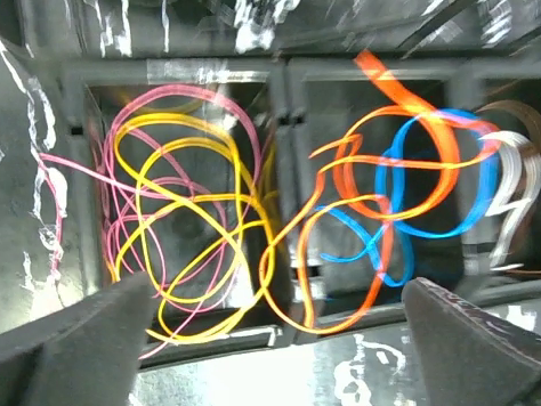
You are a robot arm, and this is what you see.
Prompt: The gripper needs to line up with the black three-compartment tray at 303,100; what side-to-side move does that take (mm)? Roughly is fine.
Response: 11 right

Prompt: find the forward offset of the black three-compartment tray at 303,100 from the fingertips along the approach axis
(Unit: mm) Roughly is fine. Leave out the unit.
Response: 142

